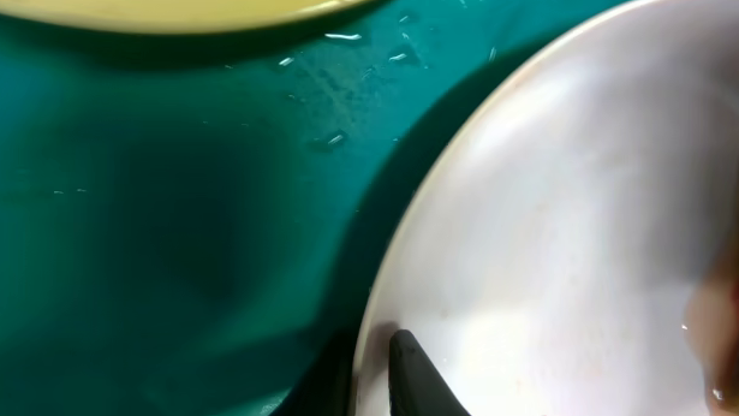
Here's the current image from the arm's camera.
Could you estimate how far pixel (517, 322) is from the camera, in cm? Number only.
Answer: 11.1
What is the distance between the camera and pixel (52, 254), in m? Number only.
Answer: 0.077
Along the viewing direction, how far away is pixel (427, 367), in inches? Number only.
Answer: 2.9
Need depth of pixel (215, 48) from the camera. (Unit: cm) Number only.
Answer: 8.0
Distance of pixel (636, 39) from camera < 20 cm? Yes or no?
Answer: Yes
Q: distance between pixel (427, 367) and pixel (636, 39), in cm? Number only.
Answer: 10.5
